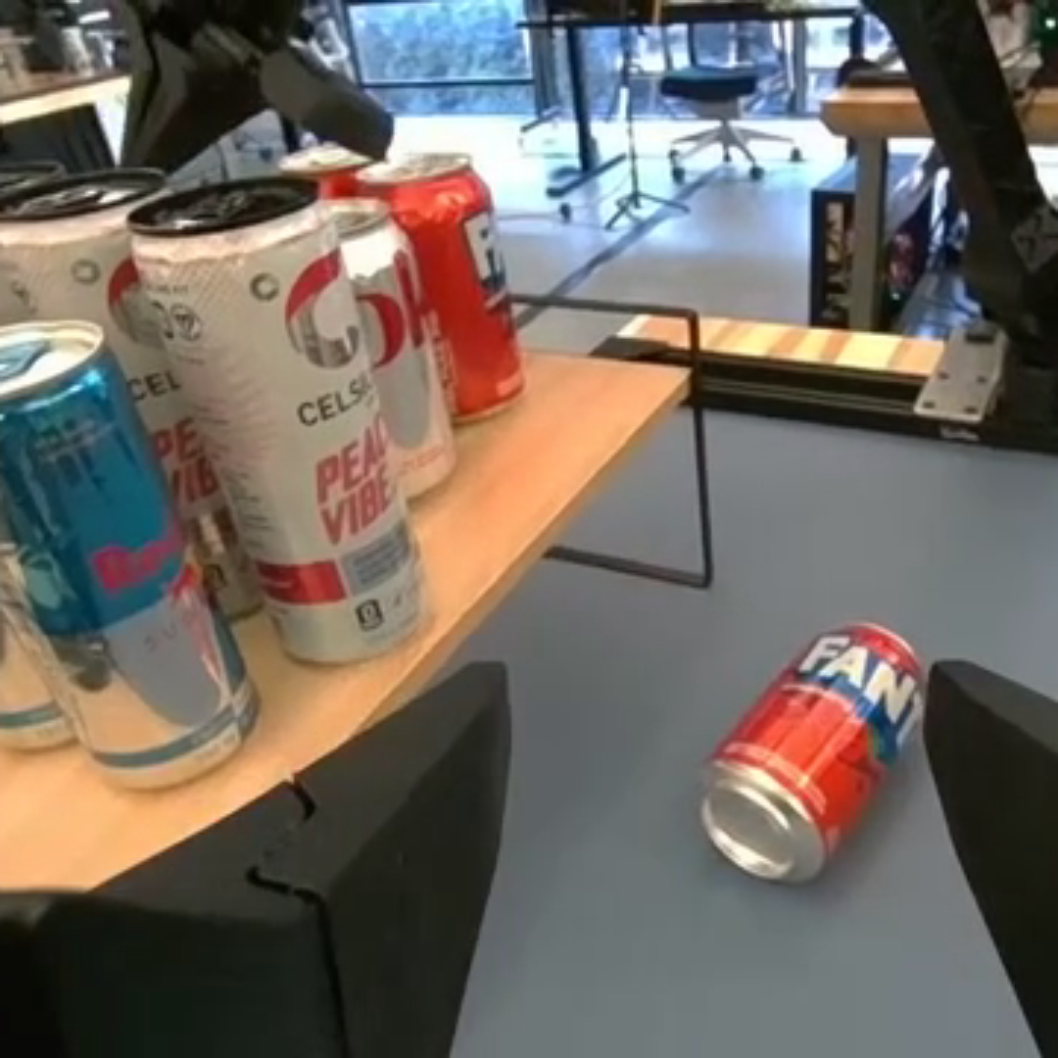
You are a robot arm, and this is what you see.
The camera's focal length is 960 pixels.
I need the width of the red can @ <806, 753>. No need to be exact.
~6 cm

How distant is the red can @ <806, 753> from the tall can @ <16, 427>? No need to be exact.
~30 cm

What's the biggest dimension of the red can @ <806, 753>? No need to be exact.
~13 cm

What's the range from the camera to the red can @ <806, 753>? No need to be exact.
~39 cm

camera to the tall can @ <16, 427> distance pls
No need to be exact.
~22 cm

